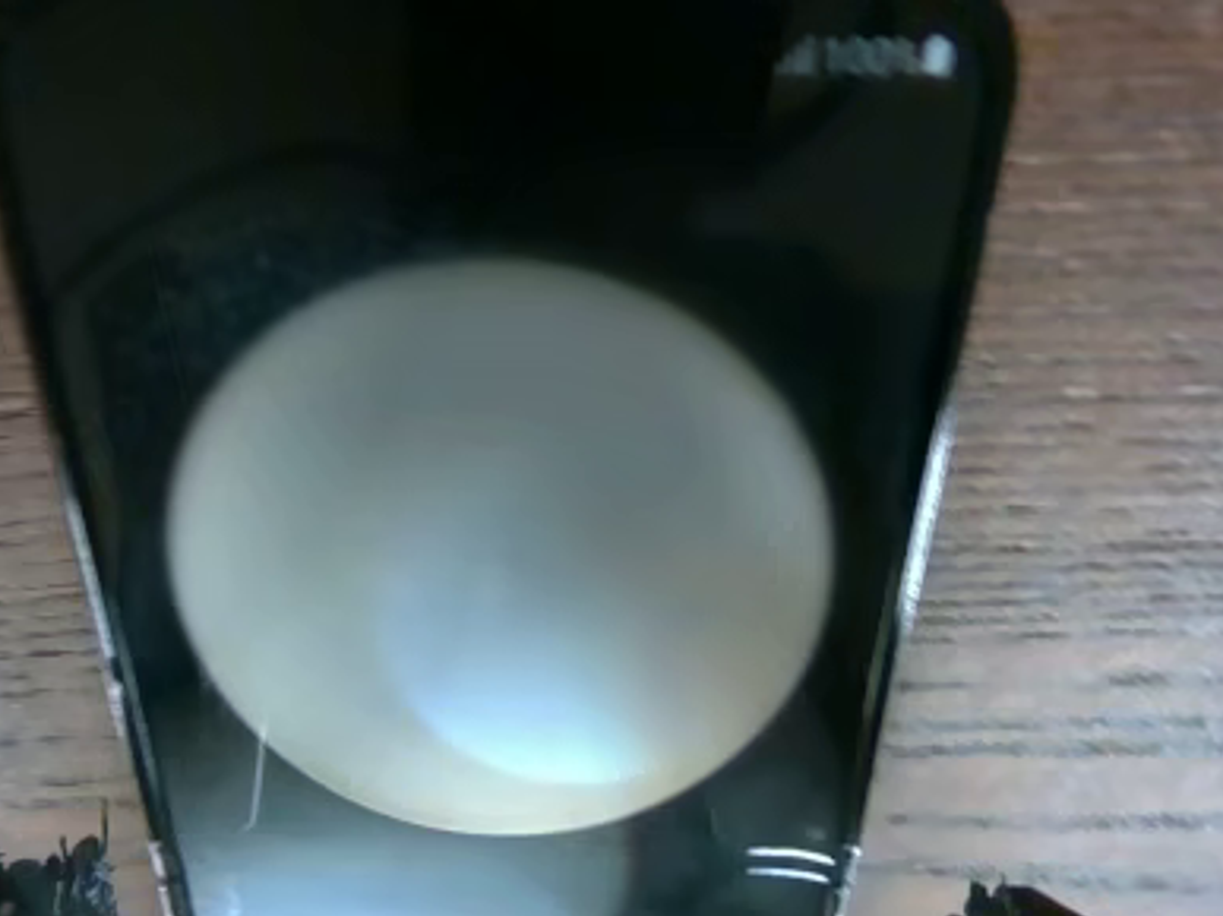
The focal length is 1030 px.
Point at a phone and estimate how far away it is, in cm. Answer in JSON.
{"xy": [494, 273], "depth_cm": 8.1}
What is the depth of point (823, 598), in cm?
9.7
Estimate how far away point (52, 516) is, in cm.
9.5
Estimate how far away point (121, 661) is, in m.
0.101
